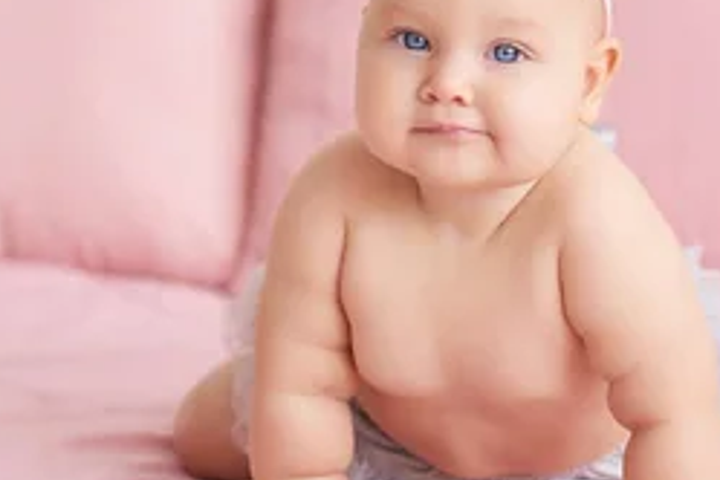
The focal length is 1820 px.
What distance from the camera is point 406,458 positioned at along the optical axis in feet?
3.46

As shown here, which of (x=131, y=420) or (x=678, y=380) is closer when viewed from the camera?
(x=678, y=380)

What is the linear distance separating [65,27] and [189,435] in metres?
0.81

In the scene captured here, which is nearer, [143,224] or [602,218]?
[602,218]

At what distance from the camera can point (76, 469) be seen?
44.4 inches

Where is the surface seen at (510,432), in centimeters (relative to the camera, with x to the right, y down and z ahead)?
(8, 10, 99)

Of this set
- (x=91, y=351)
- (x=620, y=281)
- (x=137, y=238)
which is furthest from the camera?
(x=137, y=238)

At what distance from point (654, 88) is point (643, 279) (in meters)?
0.87

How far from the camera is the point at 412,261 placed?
0.95m

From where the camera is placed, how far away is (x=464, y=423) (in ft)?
3.24

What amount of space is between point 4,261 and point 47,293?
0.49 ft

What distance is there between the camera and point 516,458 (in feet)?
3.32

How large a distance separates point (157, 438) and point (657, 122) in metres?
0.71

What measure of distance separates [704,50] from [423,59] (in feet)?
2.97

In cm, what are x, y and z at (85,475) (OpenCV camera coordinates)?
(-16, 14, 111)

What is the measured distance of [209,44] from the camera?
1.90m

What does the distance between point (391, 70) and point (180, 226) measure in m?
0.95

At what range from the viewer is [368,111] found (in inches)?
35.6

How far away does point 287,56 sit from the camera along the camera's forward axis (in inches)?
73.6

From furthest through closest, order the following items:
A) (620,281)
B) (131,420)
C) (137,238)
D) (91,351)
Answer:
(137,238) > (91,351) > (131,420) > (620,281)

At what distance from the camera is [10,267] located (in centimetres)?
179

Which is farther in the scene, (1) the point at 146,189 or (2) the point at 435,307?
(1) the point at 146,189

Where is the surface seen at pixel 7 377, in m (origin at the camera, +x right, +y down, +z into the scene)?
(-0.27, 0.10, 1.39)
